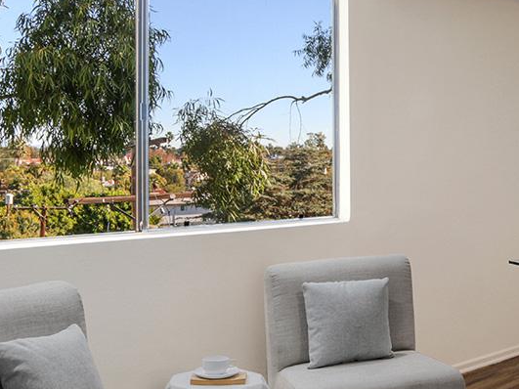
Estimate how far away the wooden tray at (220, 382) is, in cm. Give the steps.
Opposite edges: (189, 380), (247, 377)
True span ≈ 24.0 cm
Span in the image = sqrt((247 - 189)^2 + (380 - 377)^2) = 58 px
Focal length ≈ 670 px
Depth = focal length * true span / span in the image = 670 * 24.0 / 58 = 277.2 cm
